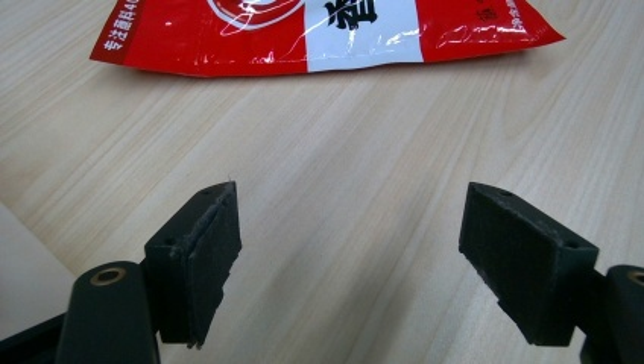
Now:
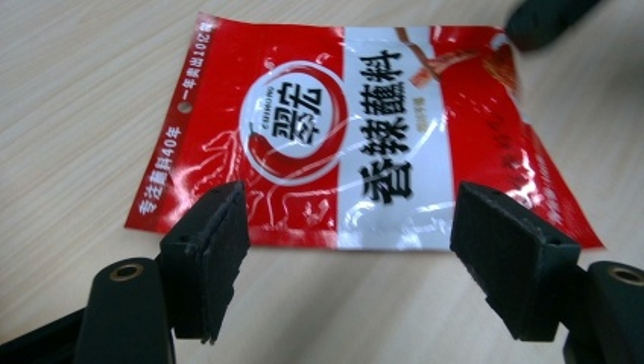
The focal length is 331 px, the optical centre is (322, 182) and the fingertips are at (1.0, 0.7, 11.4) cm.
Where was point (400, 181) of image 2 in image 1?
[364, 6]
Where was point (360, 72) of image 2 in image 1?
out of view
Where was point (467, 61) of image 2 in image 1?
out of view
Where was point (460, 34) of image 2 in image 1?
out of view
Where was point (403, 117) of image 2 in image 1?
out of view
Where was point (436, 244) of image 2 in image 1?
[405, 59]
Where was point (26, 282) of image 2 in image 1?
out of view
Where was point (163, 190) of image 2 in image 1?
[128, 34]
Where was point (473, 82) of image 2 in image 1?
out of view
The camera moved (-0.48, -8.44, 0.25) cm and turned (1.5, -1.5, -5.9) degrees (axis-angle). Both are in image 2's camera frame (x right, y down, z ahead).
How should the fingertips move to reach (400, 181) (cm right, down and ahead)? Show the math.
Match in image 1: (364, 6)
Lens distortion: small
With the camera's turn undone = (364, 6) rotated by (-1.5, 1.5, 5.9) degrees = (390, 22)
Parallax in y = 22 - 181 = -159 px
Pixels from centre = 22 - 182 = -160 px
Depth = (focal length · move down - pixels from centre · move ahead) / parallax = (331 · (-8.44) - (-160) · 0.25) / (-159) = (-2793.64 - (-40)) / (-159) = -2753.64 / (-159) = 17.3 cm
Right of the camera = (x - centre x) · depth / focal length = (400 - 322) · 17.3 / 331 = 4.1 cm
Down from the camera = (y - centre y) · depth / focal length = (181 - 182) · 17.3 / 331 = -0.1 cm
From the fingertips = (right, down, depth) - fingertips = (4.1, -0.1, 17.3) - (1.0, 0.7, 11.4) = (3.1, -0.8, 5.9) cm
Between the fingers? no
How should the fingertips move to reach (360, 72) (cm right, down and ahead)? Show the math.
Match in image 1: out of view, so can't triangulate
Depth ≈ 21.3 cm
Right of the camera = (x - centre x) · depth / focal length = (360 - 322) · 21.3 / 331 = 2.4 cm
Down from the camera = (y - centre y) · depth / focal length = (72 - 182) · 21.3 / 331 = -7.1 cm
From the fingertips = (right, down, depth) - fingertips = (2.4, -7.1, 21.3) - (1.0, 0.7, 11.4) = (1.4, -7.8, 9.9) cm
Between the fingers? no
